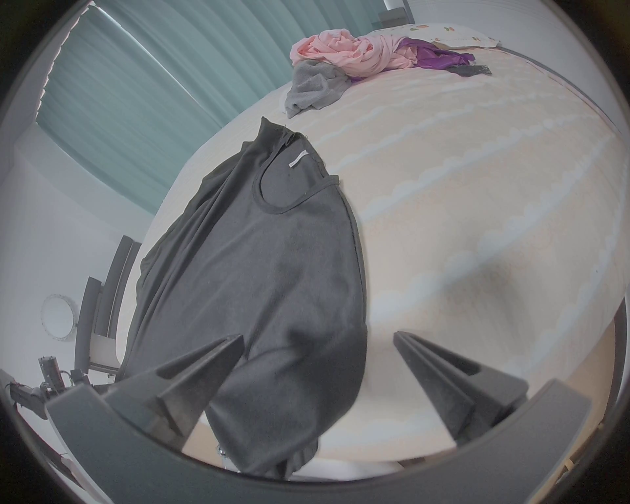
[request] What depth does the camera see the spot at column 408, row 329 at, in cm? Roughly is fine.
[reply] It's roughly 9cm from the lens.
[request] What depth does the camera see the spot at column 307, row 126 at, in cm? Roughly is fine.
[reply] It's roughly 27cm from the lens.
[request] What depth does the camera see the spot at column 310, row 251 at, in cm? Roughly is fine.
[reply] It's roughly 15cm from the lens.
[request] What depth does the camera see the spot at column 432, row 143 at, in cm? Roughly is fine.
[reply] It's roughly 14cm from the lens.
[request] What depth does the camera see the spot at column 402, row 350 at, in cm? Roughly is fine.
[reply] It's roughly 8cm from the lens.
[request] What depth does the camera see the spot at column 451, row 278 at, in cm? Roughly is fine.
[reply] It's roughly 9cm from the lens.
